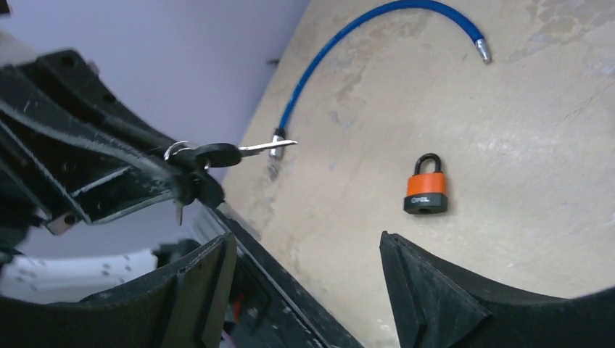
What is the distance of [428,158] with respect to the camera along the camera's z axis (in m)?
0.379

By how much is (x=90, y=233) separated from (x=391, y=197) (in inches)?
25.50

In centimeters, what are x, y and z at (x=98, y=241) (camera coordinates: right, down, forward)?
(-47.2, 13.9, 68.4)

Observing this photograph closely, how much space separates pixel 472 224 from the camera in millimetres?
320

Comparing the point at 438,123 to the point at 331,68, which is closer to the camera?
the point at 438,123

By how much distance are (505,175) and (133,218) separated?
0.730 meters

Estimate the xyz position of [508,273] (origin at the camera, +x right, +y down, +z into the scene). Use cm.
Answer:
(17.7, 8.6, 28.2)

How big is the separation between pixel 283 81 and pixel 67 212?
22.83 inches

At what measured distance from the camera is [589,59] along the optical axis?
294mm

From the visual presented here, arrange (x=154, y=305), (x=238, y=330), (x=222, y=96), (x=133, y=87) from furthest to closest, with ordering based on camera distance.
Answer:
(x=222, y=96) → (x=133, y=87) → (x=238, y=330) → (x=154, y=305)

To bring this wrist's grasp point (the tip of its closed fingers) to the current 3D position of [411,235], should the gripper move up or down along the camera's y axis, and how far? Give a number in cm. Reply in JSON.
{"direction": "down", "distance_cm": 4.0}

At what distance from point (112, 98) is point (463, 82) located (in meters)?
0.368

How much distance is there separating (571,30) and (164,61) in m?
0.672

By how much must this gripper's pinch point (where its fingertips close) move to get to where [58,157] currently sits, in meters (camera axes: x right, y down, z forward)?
(-0.147, -0.038, 0.034)

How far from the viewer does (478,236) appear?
1.023 feet

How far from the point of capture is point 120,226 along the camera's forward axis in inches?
27.65

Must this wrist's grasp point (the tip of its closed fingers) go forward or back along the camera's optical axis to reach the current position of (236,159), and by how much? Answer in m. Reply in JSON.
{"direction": "forward", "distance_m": 0.027}

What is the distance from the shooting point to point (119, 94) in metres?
0.626

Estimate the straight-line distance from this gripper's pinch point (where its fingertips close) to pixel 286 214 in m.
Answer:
0.395

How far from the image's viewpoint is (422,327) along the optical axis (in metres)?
0.096

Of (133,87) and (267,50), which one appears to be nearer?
(133,87)

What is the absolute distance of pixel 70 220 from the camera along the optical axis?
0.195 m

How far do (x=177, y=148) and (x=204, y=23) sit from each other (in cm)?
61.6

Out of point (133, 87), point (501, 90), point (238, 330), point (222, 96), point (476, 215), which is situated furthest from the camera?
point (222, 96)

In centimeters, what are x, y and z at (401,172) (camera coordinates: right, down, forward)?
(11.3, -0.8, 40.3)

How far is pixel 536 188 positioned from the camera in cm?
28.9

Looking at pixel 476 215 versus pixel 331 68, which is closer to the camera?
pixel 476 215
